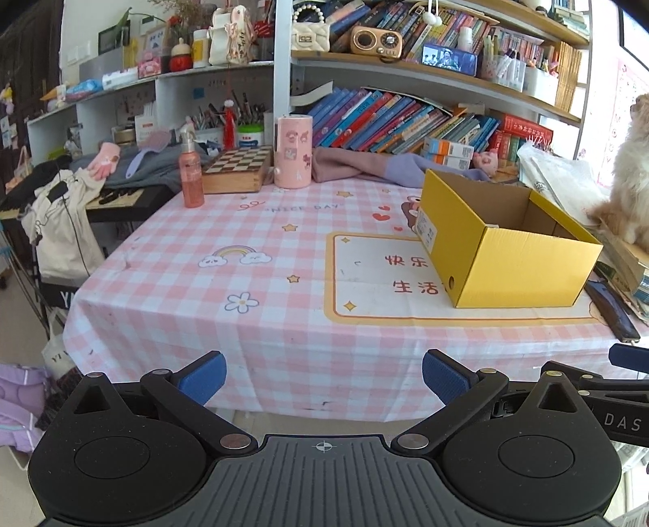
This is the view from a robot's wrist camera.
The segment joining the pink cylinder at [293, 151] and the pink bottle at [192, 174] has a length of 21.7 centimeters.
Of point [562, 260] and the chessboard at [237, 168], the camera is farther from the chessboard at [237, 168].
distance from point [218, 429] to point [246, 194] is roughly 61.0 centimeters
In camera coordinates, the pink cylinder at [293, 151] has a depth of 60.0 centimeters.
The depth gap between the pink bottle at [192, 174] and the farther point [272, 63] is 12.9 centimeters.
